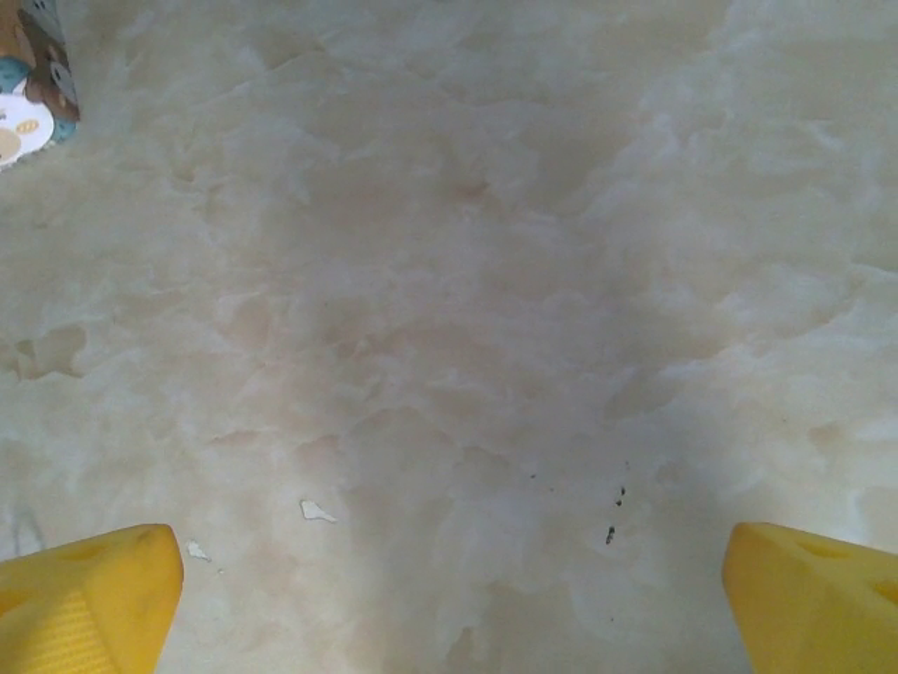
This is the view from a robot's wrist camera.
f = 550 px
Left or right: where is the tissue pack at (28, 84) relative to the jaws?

Left.

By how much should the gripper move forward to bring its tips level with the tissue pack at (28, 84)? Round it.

About 24 cm.

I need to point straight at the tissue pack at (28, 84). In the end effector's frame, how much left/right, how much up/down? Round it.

Left: 22 cm; up: 7 cm.

